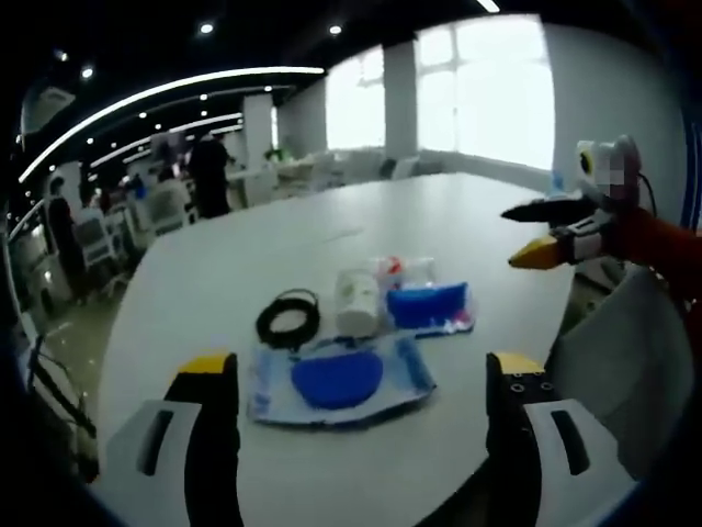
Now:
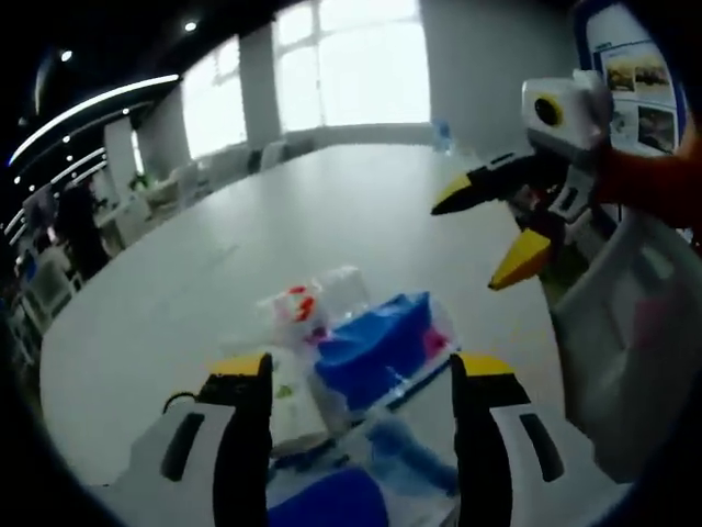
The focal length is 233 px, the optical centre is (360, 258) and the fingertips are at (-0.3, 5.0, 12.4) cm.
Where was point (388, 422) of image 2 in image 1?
[409, 339]
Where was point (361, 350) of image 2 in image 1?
[414, 296]
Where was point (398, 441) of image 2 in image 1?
[407, 348]
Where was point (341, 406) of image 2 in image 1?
[389, 322]
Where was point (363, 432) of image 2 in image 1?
[394, 338]
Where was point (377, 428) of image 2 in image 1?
[402, 340]
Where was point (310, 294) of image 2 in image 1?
[400, 263]
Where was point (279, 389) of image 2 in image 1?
[364, 292]
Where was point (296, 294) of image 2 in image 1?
[392, 261]
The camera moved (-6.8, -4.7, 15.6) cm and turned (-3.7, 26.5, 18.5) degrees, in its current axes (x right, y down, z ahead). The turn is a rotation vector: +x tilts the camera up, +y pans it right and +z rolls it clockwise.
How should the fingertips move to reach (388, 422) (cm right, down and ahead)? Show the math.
Same point in image 1: (409, 339)
Lens distortion: too large to triangulate
Depth: about 14.9 cm
Right of the camera: about 2.2 cm
Down from the camera: about 12.9 cm
Offset = (right, down, depth) - fingertips = (2.2, 12.9, 14.9) - (-0.3, 5.0, 12.4) = (2.5, 7.9, 2.5) cm
Would closing now pinch that exact spot? no
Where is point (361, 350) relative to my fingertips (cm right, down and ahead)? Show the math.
Same point in image 1: (414, 296)
Lens distortion: small
With the camera's turn undone = (414, 296) rotated by (3.7, -26.5, -18.5) degrees = (313, 279)
Disparity in y = 279 - 350 = -71 px
Pixels from centre = 279 - 258 = 21 px
Depth = (focal length * move down - pixels from centre * move ahead) / disparity = (233 * (-4.7) - 21 * 15.6) / (-71) = (-1095.1 - 327.6) / (-71) = -1422.7 / (-71) = 20.0 cm
Right of the camera: about 0.1 cm
Down from the camera: about 8.4 cm
Offset = (right, down, depth) - fingertips = (0.1, 8.4, 20.0) - (-0.3, 5.0, 12.4) = (0.4, 3.4, 7.6) cm
Would closing now pinch that exact spot? no
